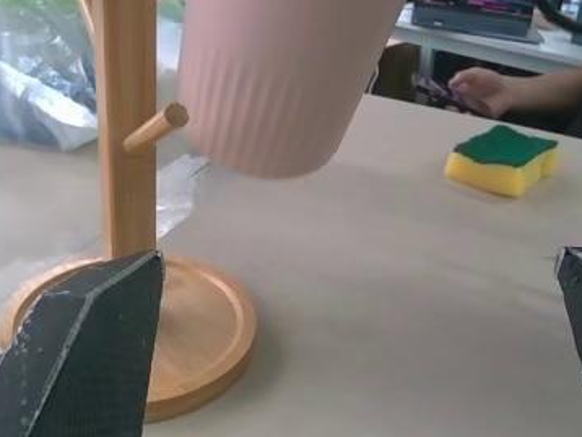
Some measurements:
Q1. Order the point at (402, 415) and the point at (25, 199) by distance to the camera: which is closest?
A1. the point at (402, 415)

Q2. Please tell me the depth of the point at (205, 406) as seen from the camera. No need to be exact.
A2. 282 millimeters

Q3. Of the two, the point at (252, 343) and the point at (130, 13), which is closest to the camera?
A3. the point at (130, 13)

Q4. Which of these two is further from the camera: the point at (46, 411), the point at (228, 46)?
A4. the point at (228, 46)

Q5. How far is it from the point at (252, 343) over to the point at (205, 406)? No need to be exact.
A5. 44 millimeters

